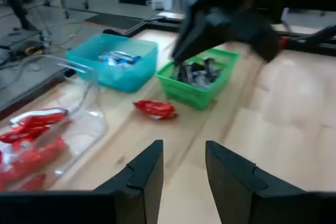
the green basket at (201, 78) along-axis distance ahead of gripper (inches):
10.6
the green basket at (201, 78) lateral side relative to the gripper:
right
